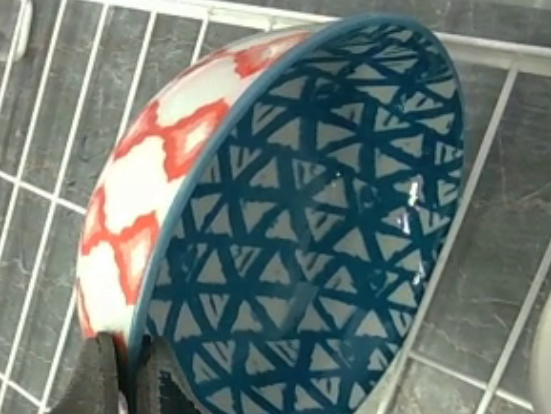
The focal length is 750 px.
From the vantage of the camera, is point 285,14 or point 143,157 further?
point 285,14

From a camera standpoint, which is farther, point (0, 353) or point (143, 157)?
point (0, 353)

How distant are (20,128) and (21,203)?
4.0cm

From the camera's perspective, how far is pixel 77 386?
109 millimetres

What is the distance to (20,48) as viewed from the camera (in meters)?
0.381

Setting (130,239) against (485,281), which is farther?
(485,281)

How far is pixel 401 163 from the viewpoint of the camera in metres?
0.217

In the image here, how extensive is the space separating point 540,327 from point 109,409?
0.088m

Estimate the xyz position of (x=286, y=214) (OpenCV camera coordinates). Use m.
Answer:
(0.003, 0.002, 0.210)

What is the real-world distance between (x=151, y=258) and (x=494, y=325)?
0.159m

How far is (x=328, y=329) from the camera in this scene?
8.58 inches

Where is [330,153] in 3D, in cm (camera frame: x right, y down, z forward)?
(1.4, -1.4, 21.0)

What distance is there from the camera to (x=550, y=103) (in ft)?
0.827

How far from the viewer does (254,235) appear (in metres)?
0.204

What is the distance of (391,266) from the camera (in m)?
0.224

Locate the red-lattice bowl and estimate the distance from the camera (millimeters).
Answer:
[296,256], 214 millimeters

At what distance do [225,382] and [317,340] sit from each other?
0.033m

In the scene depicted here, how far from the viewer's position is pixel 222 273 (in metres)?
0.198
